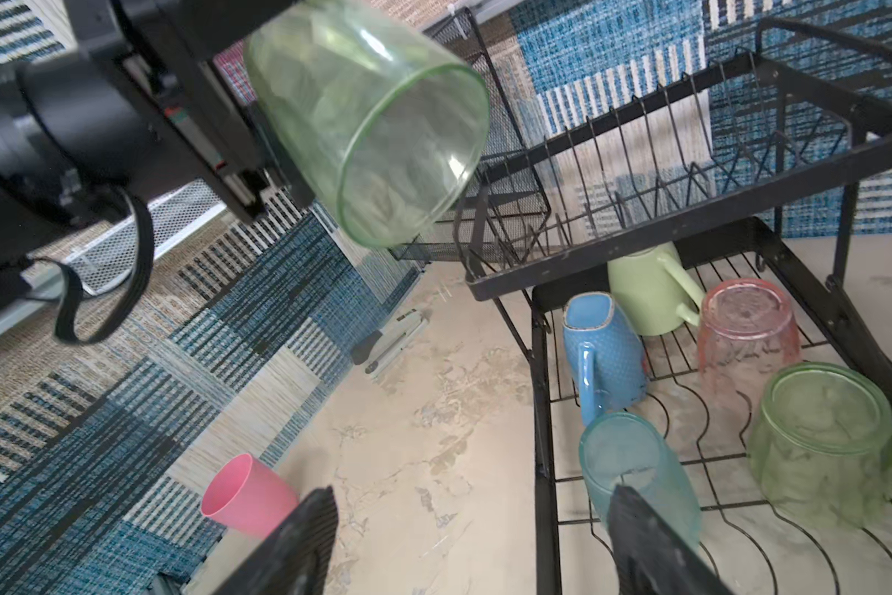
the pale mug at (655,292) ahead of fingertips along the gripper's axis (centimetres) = 31
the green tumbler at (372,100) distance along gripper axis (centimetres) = 9
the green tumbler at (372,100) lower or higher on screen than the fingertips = higher
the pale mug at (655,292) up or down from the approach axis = down
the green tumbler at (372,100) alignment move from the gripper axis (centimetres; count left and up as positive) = [4, 9]
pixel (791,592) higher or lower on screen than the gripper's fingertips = lower
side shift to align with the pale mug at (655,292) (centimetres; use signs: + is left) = -20
